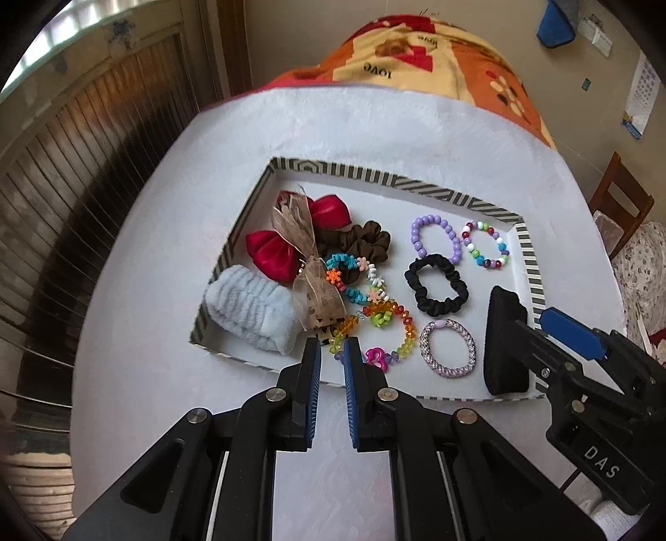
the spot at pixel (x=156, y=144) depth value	383 mm
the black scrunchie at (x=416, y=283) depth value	235 mm
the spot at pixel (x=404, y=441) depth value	55 mm
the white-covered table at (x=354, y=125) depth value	327 mm
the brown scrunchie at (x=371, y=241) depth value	250 mm
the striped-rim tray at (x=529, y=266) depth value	240 mm
